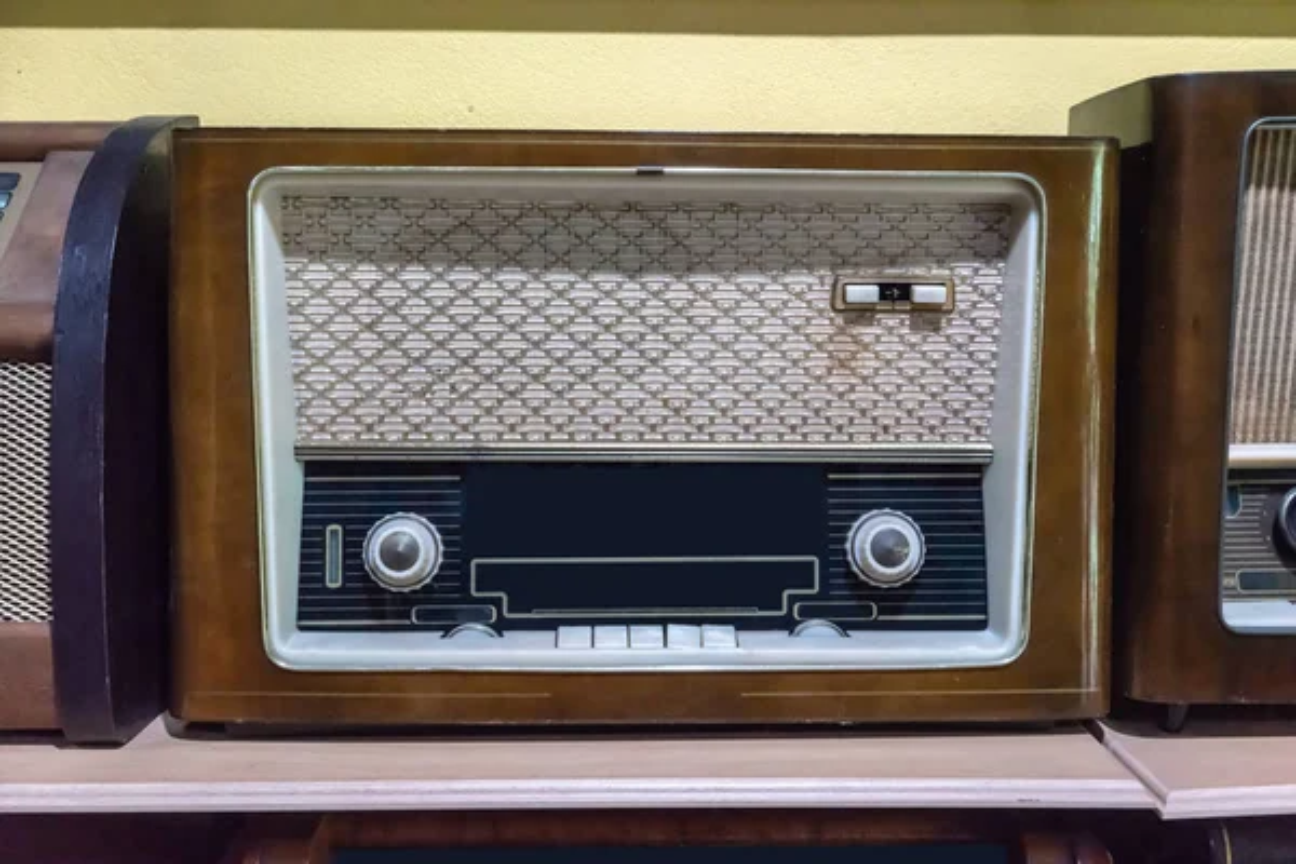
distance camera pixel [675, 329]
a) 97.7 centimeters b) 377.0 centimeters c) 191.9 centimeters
a)
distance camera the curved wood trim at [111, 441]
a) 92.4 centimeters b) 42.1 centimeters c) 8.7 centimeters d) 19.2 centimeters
a)
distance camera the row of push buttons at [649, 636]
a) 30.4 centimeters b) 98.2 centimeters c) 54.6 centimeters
b)
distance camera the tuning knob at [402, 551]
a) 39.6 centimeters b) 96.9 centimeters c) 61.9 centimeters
b)
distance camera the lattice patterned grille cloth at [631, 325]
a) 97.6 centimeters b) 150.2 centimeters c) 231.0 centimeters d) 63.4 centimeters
a)
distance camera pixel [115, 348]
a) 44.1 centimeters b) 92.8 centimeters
b)
